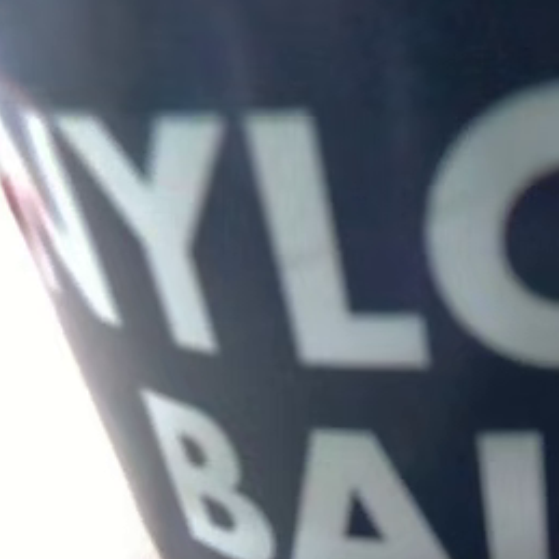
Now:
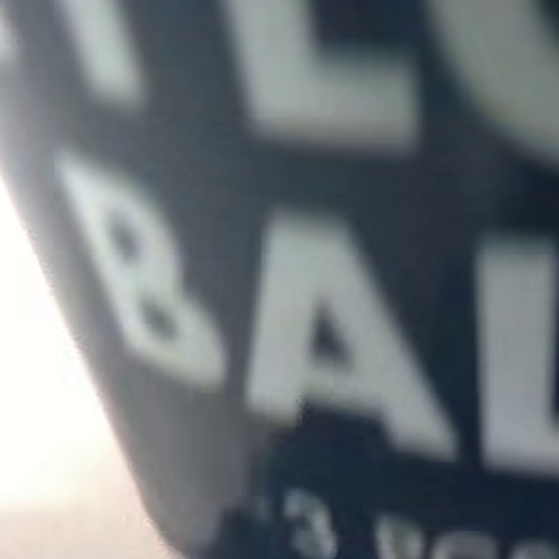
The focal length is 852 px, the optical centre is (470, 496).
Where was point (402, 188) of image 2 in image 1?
moved
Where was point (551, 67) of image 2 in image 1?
moved
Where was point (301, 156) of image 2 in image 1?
moved
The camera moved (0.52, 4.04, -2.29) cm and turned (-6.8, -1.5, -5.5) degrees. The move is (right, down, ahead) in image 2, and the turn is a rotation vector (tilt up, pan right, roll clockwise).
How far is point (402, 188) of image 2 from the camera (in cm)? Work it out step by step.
In image 1: it moved, so can't triangulate
Estimated depth ≈ 3.4 cm
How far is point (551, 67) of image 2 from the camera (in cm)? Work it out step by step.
In image 1: it moved, so can't triangulate
Estimated depth ≈ 3.1 cm
